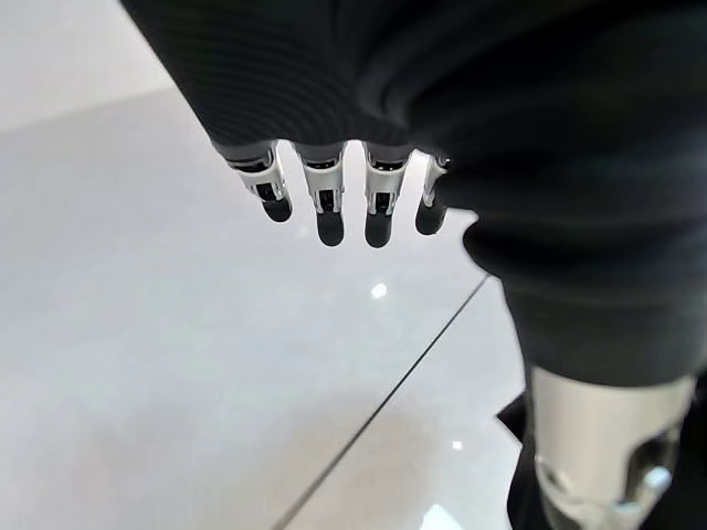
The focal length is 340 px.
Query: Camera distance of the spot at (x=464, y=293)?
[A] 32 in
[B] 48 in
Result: A
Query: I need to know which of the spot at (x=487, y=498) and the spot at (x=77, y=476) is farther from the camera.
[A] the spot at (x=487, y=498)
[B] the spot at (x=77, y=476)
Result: A
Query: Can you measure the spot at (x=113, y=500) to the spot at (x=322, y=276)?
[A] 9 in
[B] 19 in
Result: B
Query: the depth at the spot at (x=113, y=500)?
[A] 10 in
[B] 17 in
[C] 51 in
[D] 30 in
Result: B
